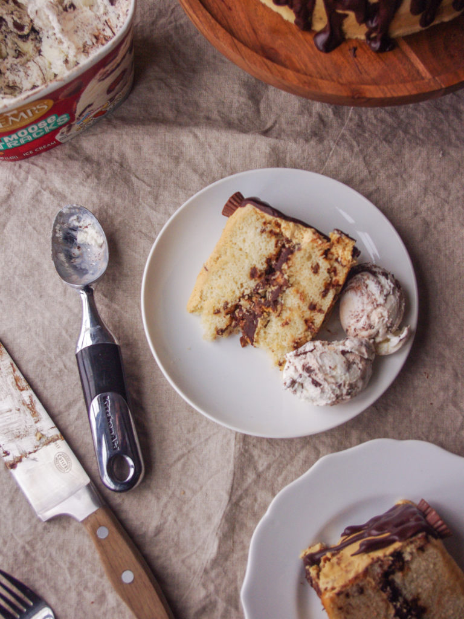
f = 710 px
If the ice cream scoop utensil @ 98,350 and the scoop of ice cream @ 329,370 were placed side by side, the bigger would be the ice cream scoop utensil.
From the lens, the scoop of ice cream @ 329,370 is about 48 cm away.
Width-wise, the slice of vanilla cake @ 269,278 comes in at 11 cm.
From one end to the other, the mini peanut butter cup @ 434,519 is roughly 3 cm.
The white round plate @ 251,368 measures 20 cm across.
